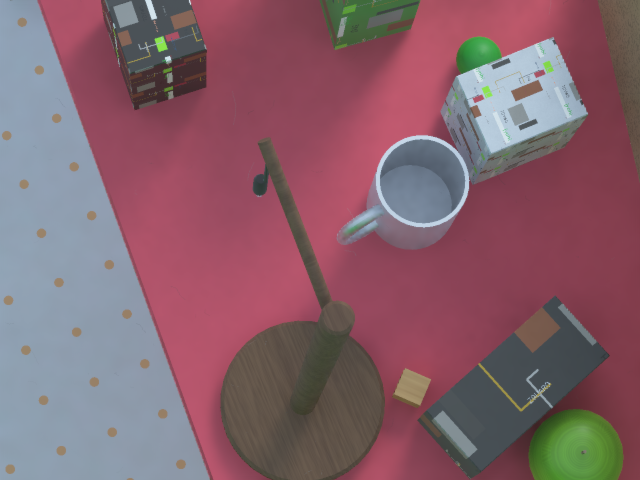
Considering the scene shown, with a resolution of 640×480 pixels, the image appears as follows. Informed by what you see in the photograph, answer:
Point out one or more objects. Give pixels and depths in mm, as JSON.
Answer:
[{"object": "box", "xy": [513, 387], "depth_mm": 1789}, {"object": "mug", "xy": [413, 193], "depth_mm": 1884}]

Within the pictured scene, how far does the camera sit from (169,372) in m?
2.528

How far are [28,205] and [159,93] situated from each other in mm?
720

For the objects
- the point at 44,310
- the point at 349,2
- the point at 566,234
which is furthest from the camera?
the point at 44,310

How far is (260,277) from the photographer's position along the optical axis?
1.870 m

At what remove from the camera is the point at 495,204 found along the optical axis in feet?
6.200

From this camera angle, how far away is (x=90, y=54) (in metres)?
1.894

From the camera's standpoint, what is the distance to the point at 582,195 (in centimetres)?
189.4

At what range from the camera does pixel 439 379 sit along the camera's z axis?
1.864 metres

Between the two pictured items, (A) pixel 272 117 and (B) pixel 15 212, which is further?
(B) pixel 15 212

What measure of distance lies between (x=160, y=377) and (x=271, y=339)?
69.4cm

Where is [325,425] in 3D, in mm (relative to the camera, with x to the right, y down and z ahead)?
(4, 143, 1839)

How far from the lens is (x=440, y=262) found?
1.880 meters

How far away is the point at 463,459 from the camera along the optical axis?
180.3 centimetres

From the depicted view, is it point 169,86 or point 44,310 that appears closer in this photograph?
point 169,86

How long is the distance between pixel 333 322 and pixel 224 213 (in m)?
0.516

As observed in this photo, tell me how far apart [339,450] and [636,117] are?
1.146 feet

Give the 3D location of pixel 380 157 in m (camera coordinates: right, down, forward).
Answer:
(0.048, -0.066, 1.892)
